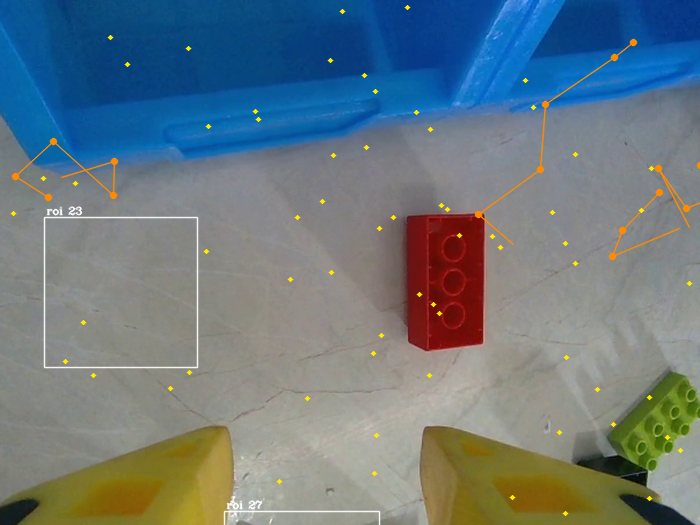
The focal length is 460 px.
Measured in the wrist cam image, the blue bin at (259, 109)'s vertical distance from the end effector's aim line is 0.057 meters up.
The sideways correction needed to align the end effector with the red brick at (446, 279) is 0.059 meters right.
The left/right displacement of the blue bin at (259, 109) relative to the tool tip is 0.022 meters left.
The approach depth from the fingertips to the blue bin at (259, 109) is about 0.092 meters.
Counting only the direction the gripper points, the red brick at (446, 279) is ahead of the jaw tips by 0.127 meters.
